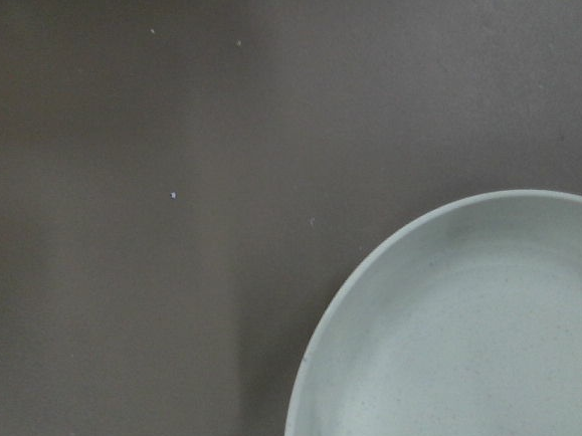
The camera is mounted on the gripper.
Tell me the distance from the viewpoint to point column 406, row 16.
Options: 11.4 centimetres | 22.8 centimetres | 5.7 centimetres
22.8 centimetres
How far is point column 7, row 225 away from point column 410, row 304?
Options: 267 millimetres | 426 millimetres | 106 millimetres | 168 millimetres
168 millimetres
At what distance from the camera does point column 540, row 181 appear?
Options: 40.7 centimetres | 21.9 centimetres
21.9 centimetres
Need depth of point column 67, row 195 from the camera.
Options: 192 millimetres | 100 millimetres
192 millimetres
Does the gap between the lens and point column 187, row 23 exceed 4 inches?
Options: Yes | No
Yes
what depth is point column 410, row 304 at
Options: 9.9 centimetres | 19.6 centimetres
19.6 centimetres
